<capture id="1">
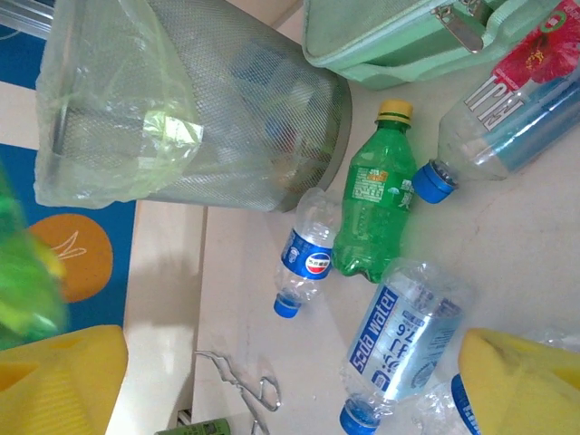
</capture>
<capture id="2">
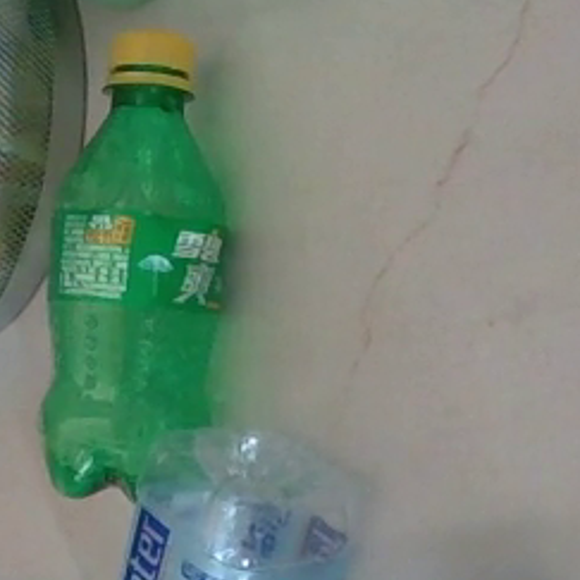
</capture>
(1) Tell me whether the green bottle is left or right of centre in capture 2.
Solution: Left
